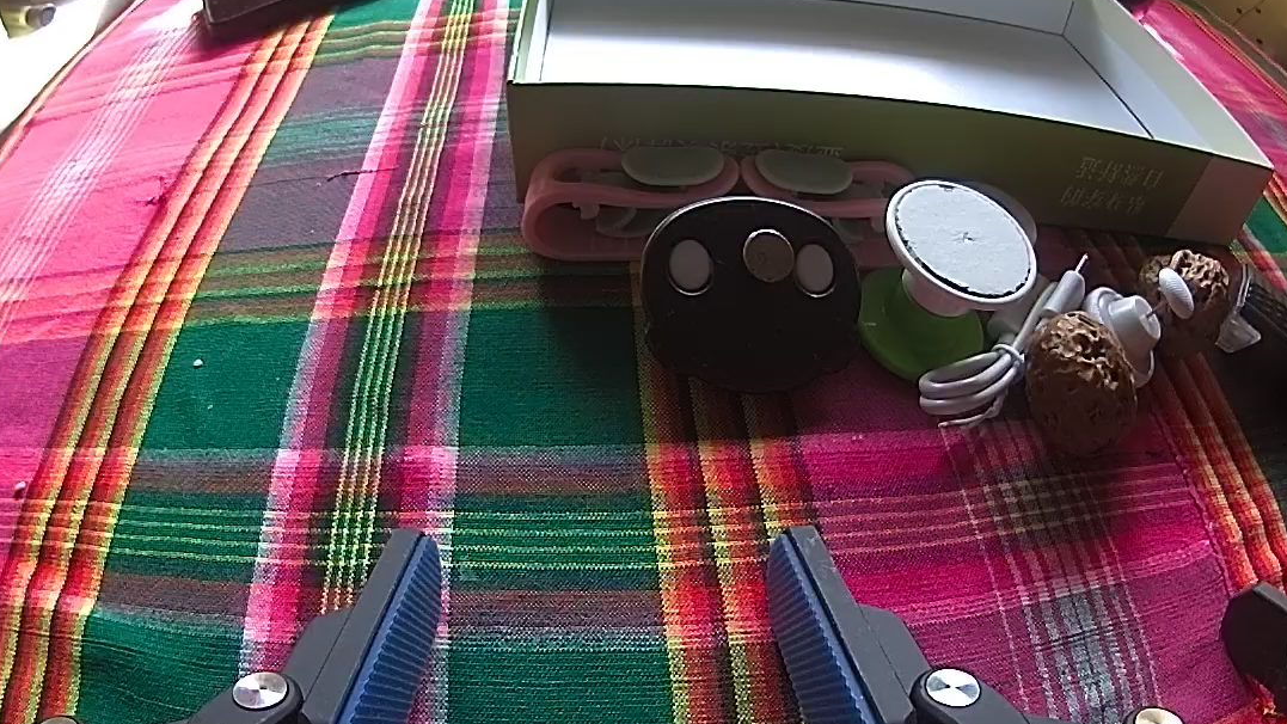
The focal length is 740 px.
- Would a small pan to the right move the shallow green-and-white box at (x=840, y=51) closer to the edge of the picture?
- No
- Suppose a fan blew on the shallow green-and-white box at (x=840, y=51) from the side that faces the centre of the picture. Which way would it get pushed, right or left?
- Right
